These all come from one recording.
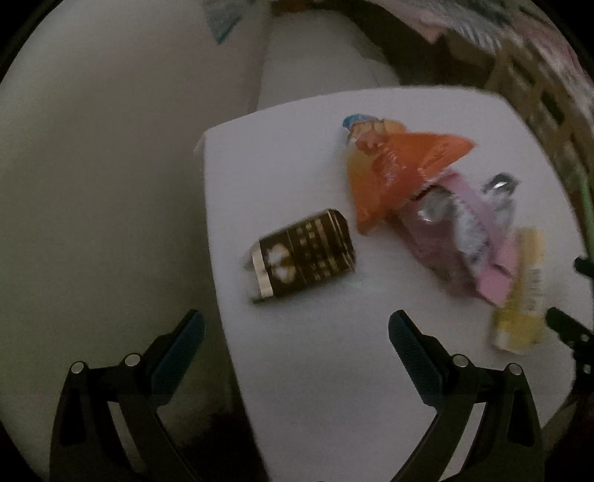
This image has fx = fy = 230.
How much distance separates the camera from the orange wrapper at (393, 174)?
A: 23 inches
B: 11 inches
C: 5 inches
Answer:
C
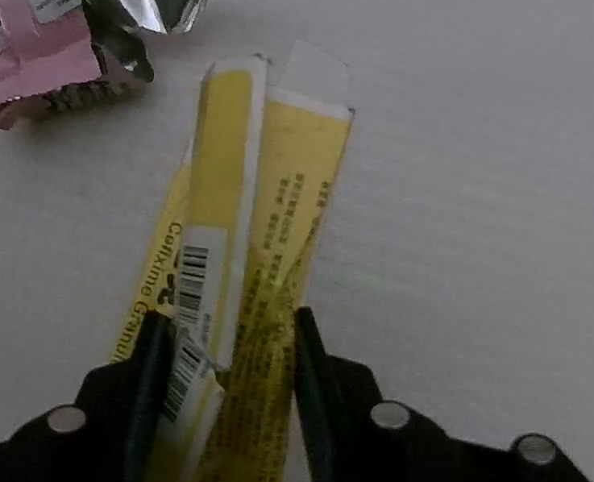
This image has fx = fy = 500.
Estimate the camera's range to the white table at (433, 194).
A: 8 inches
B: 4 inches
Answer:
A
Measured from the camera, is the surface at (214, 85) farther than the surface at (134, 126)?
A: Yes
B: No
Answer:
B
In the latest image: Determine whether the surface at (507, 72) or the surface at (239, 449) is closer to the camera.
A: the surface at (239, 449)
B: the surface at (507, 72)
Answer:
A
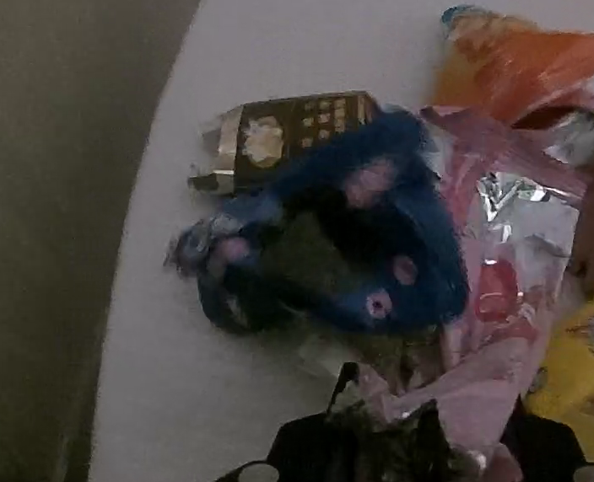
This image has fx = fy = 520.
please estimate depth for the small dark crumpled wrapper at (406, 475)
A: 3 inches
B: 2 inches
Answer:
A
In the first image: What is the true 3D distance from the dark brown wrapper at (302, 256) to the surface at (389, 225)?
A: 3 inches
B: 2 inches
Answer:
A
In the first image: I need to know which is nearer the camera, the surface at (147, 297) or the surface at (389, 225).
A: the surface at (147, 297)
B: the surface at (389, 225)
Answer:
B
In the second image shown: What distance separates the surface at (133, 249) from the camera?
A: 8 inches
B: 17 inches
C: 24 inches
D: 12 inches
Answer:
A
